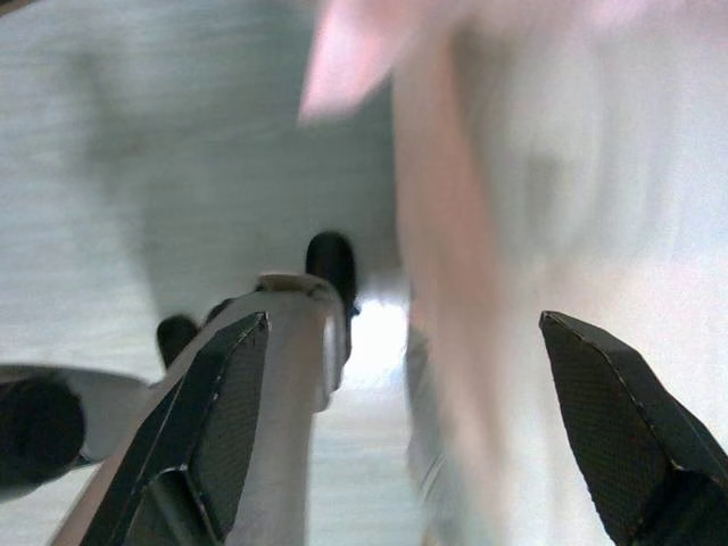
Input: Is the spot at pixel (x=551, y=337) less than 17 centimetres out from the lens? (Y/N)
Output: Y
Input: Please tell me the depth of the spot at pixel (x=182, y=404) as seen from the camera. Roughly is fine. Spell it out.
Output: eight centimetres
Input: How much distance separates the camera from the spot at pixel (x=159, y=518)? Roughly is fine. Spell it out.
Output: seven centimetres
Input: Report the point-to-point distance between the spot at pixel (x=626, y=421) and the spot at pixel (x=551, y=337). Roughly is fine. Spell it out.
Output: three centimetres
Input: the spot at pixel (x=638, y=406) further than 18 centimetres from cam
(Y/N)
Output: N
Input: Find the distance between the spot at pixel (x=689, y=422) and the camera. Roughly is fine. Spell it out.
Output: seven centimetres
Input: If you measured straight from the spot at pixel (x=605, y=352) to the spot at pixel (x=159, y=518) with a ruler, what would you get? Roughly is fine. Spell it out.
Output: eight centimetres
